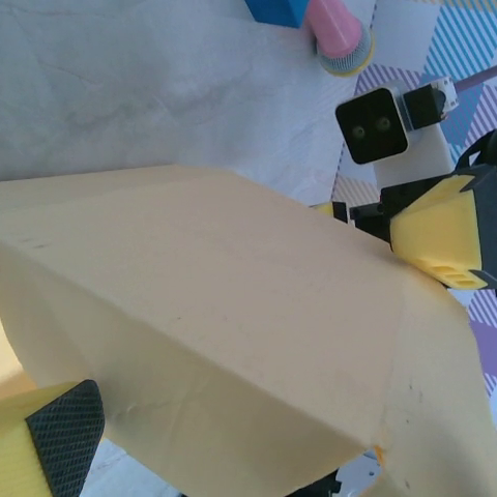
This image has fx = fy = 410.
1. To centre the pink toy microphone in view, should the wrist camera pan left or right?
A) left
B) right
B)
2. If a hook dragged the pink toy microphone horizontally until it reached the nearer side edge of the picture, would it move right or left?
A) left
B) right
B)
